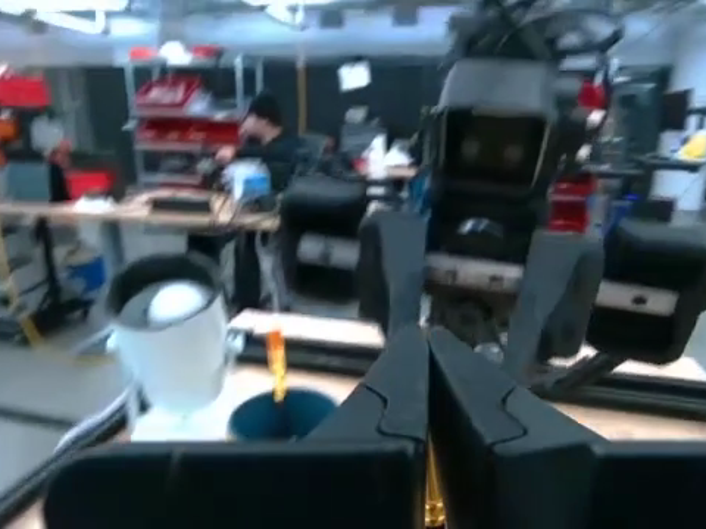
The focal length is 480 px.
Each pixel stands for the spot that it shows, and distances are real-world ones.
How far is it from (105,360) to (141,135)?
9.625ft

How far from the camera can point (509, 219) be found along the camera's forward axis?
0.212 meters

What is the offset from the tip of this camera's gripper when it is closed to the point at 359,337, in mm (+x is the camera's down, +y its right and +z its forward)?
(95, -5, 641)

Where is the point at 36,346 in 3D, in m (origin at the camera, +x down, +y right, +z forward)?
(0.436, -1.684, 2.615)

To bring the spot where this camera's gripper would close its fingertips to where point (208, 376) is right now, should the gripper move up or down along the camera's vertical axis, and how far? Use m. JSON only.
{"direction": "down", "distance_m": 0.097}

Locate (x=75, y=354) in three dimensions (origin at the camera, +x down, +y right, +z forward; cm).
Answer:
(47.0, -143.4, 253.8)

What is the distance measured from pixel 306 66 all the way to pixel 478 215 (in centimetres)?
464.9

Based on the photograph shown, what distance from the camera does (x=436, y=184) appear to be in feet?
0.715

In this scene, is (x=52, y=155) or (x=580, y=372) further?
(x=52, y=155)

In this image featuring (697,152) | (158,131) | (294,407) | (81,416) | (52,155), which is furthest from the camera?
(158,131)

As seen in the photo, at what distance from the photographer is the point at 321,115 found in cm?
449.9

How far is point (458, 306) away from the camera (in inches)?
8.65

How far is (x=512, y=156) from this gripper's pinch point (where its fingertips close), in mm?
124

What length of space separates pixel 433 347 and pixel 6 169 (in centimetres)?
277.8

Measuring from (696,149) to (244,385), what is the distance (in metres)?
3.996

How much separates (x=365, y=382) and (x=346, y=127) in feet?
14.864

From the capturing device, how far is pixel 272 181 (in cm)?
239.6

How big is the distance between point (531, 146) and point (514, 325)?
7.9cm

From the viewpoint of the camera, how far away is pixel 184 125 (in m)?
4.603

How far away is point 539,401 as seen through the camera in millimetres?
67

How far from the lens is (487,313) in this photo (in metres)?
0.218

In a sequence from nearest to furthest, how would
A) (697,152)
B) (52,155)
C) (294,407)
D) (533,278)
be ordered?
(533,278), (294,407), (52,155), (697,152)

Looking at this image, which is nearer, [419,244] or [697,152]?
[419,244]

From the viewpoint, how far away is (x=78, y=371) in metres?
2.377

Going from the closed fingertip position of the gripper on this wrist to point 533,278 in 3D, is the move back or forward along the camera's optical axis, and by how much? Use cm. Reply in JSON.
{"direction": "forward", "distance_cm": 6.6}

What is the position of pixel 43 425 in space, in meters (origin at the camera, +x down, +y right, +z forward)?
(0.646, -1.237, 1.961)

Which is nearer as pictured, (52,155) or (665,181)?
(52,155)
